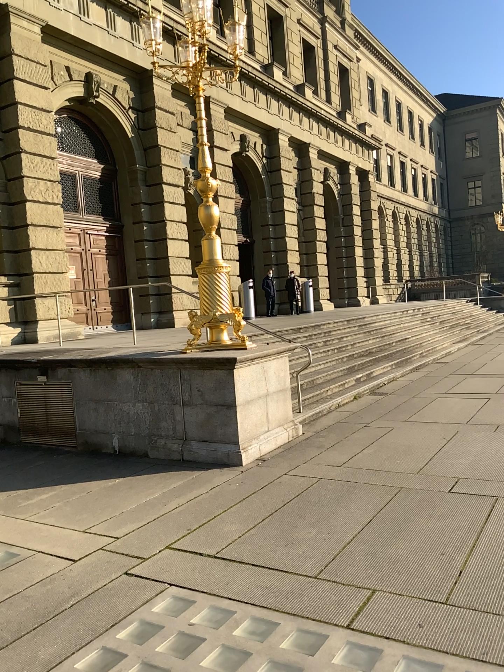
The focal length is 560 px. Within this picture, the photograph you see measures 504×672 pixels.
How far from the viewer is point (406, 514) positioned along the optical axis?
13.1ft

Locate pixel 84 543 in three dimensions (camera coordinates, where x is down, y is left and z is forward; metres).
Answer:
(1.51, 1.17, 3.92)

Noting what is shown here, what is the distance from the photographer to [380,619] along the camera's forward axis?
2.75 meters

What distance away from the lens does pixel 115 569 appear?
351 centimetres

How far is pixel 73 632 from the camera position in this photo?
285 cm

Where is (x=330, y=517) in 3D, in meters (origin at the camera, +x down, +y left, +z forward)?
(1.37, -0.58, 4.05)

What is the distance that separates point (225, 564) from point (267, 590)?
43 centimetres

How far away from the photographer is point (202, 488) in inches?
195

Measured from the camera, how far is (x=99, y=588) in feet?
10.8

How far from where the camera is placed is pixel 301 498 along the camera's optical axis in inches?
176

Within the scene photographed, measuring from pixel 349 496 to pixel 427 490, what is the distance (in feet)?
2.02

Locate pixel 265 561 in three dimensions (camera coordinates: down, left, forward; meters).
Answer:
(1.44, -0.09, 3.45)

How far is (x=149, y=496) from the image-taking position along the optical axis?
486 centimetres

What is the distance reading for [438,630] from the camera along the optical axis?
103 inches
